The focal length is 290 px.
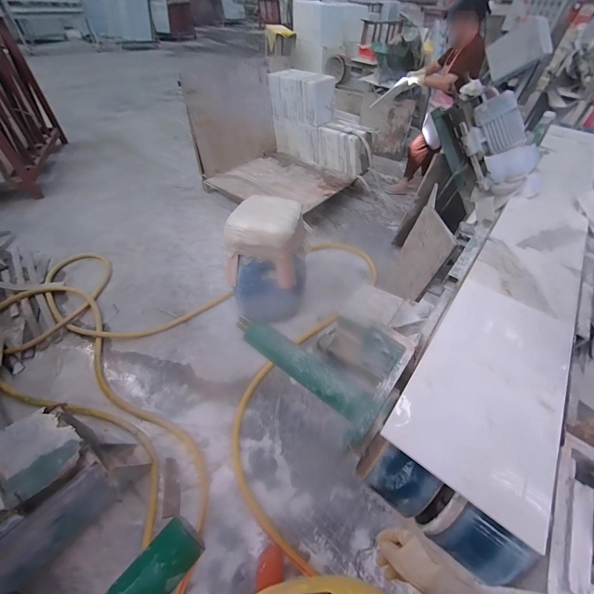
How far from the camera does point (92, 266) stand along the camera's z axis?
182.8cm

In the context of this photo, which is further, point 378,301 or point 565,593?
point 378,301

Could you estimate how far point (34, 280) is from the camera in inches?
65.14

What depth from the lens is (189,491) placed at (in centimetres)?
109.3

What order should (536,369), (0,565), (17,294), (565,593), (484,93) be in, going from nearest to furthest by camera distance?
(565,593) < (536,369) < (0,565) < (484,93) < (17,294)

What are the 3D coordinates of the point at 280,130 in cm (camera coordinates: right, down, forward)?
(-14.3, -147.8, 252.9)

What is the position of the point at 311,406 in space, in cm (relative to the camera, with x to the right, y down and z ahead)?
(6.7, 51.6, 133.9)

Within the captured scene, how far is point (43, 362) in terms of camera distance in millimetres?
1394

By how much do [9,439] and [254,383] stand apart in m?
0.86

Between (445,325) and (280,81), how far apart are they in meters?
2.42

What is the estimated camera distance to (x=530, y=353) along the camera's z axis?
718 mm

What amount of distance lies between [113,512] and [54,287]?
1279 mm

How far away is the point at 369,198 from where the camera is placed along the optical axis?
258.2cm

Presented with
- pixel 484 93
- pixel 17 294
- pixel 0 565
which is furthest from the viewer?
pixel 17 294

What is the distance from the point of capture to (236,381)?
1439 millimetres

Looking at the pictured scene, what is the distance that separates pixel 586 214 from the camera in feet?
3.84

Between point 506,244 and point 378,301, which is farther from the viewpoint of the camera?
point 378,301

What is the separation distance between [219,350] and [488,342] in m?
1.25

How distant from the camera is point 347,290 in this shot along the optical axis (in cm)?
188.6

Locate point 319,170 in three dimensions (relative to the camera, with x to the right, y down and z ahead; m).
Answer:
(0.195, -1.082, 2.444)

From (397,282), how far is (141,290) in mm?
1488

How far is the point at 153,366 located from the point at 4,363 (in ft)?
2.12

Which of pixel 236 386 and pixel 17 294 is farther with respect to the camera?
pixel 17 294
